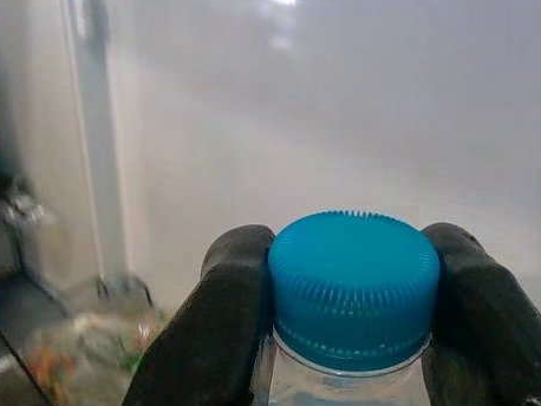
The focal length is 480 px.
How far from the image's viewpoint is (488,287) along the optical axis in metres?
0.068

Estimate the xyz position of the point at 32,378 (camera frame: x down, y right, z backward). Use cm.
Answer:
(12.8, -17.2, -35.7)

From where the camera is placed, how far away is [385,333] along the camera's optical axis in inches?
2.79

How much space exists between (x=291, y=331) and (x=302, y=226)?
20 millimetres

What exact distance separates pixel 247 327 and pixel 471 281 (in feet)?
0.111

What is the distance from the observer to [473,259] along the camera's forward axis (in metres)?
0.075

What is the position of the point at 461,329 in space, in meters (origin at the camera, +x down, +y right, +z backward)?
(0.018, 0.028, -0.067)

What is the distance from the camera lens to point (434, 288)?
2.93 inches

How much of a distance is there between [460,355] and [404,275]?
0.56 inches

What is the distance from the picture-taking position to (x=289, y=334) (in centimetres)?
7.6

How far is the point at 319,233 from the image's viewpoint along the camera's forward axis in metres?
0.085

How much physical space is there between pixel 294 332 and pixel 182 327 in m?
0.019

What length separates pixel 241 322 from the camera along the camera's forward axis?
0.064 meters

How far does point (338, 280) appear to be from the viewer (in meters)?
0.073

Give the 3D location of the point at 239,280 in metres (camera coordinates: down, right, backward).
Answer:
(0.012, -0.005, -0.073)

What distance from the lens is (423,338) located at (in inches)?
3.01
